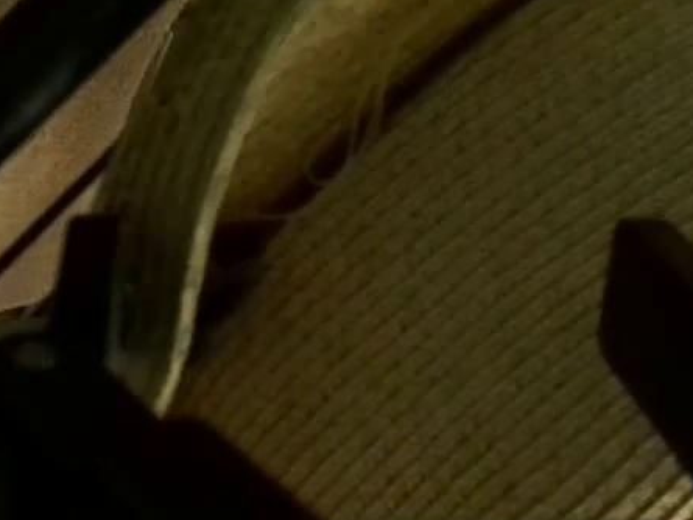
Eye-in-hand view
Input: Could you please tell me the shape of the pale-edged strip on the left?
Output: It is a long, narrow band that curves as it rises.
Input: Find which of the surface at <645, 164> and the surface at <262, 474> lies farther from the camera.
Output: The surface at <645, 164>
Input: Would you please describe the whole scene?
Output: This is a dim close-up in which a ribbed, yellowish-brown surface that looks like fabric fills much of the view. A curved strip with a pale edge rises on the left, with a few loose threads near it. Dark gripper parts show at the lower left and on the right, and there is a lighter pinkish-tan surface at the far left.
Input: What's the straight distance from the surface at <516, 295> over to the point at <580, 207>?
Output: Approximately 1.9 cm
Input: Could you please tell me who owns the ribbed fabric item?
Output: Sorry, the photo can't show that.
